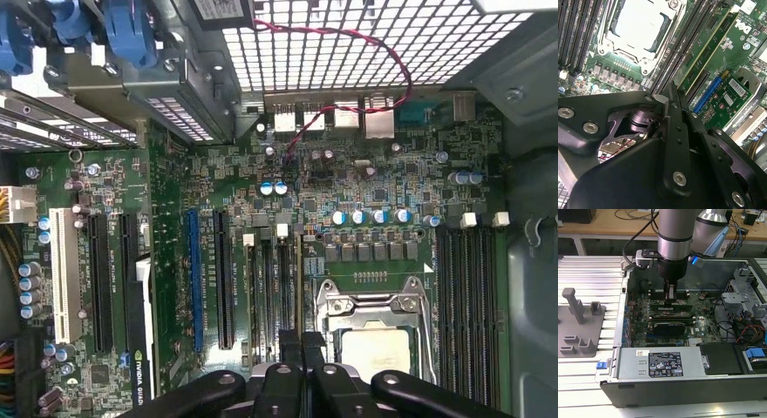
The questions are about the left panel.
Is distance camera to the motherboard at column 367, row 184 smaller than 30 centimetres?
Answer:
Yes.
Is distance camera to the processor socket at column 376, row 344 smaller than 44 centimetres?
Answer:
Yes.
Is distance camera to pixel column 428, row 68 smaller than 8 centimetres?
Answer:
No.
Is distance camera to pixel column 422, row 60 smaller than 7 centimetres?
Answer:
No.
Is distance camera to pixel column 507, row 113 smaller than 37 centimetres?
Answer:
Yes.
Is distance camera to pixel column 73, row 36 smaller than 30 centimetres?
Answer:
Yes.
